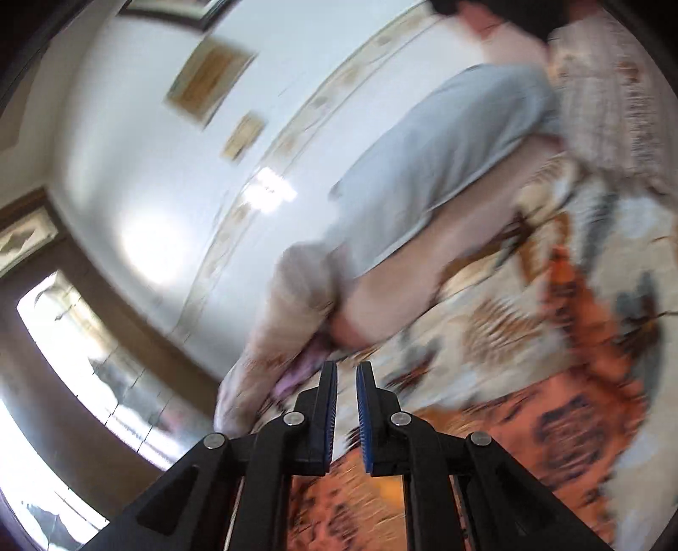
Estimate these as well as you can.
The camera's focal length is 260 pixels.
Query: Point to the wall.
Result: (148, 170)
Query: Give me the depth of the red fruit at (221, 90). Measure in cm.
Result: Not visible.
